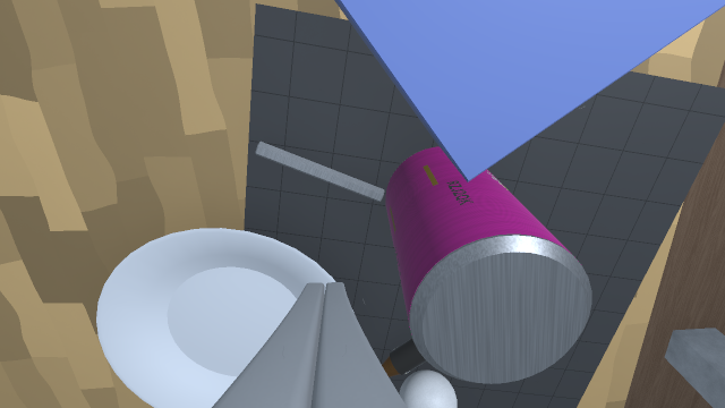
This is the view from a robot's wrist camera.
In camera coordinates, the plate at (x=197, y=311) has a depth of 0.278 meters.
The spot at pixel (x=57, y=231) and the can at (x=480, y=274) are 0.270 meters apart.
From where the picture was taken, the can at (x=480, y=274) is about 0.132 meters away.
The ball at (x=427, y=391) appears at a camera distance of 0.278 meters.
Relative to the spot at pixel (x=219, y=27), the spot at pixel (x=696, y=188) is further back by 0.961 meters.
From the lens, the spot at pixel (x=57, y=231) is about 0.258 meters away.
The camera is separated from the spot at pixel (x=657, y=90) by 0.230 meters.
